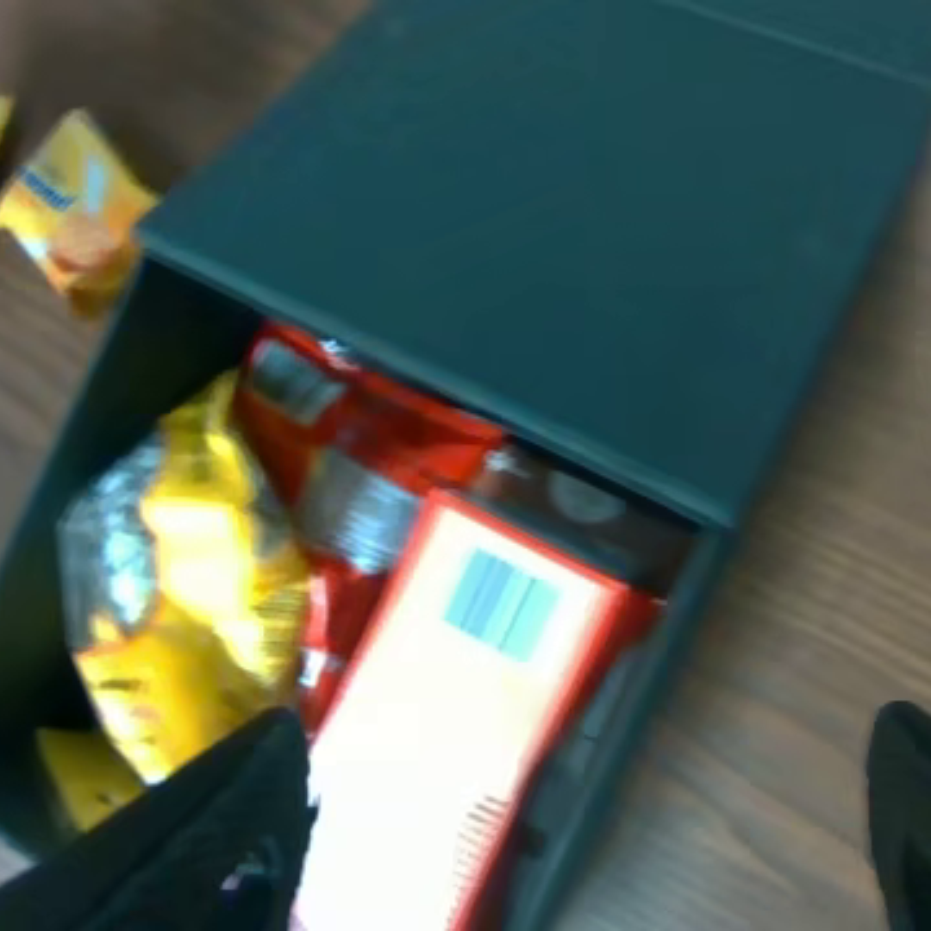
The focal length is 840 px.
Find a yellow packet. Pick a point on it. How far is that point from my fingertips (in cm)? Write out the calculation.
Where the fingertips would meet: pixel (574, 769), depth ≈ 9.5 cm
Yellow packet: pixel (71, 208), depth ≈ 33.0 cm
Forward = object depth - fingertip depth = 33.0 - 9.5 = 23.5 cm
Right of the fingertips ≈ -20.0 cm
Down from the fingertips ≈ -13.5 cm
Distance = √(forward² + right² + down²) = √(23.5² + (-20.0)² + (-13.5)²) = 33.7 cm
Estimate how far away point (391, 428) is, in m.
0.282
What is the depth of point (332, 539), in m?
0.273
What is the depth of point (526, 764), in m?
0.220
